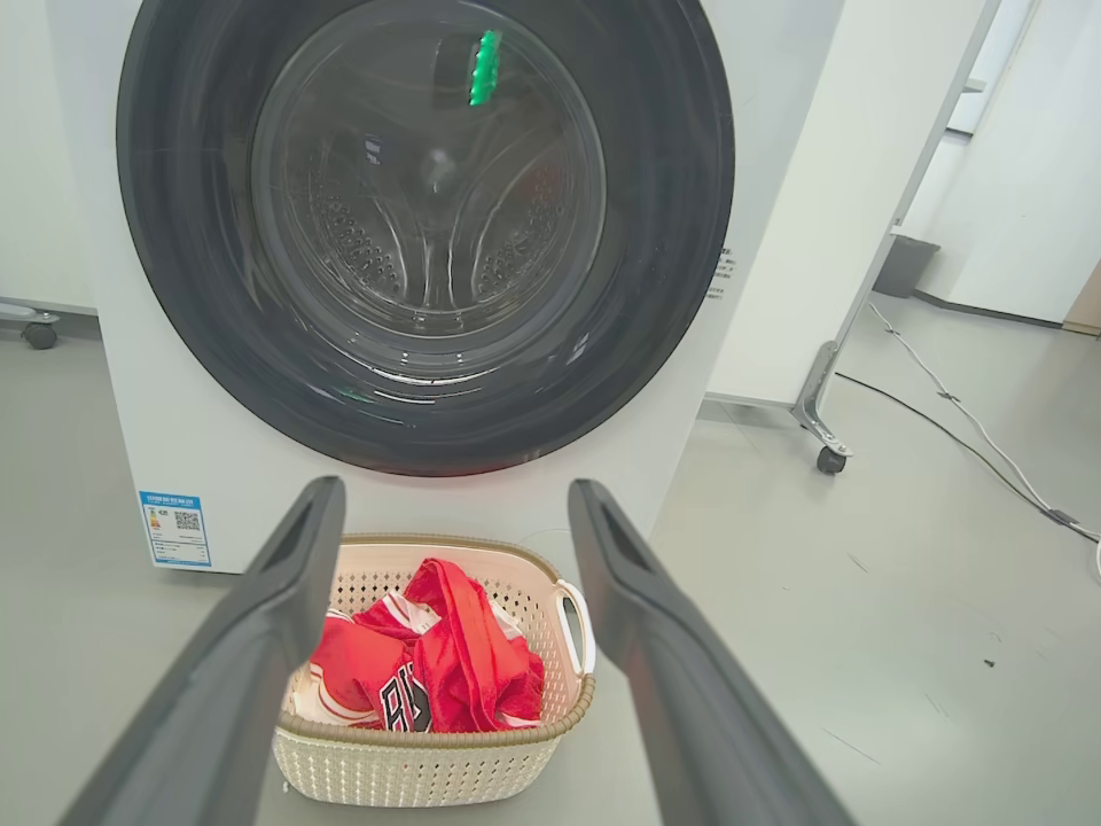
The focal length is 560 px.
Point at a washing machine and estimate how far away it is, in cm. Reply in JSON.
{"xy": [427, 196], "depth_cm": 51.9}
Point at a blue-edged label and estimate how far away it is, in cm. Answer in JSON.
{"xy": [172, 512], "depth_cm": 63.7}
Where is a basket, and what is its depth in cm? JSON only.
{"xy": [360, 766], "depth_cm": 41.9}
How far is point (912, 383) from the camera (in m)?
1.88
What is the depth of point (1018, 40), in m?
2.29
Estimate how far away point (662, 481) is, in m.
0.62
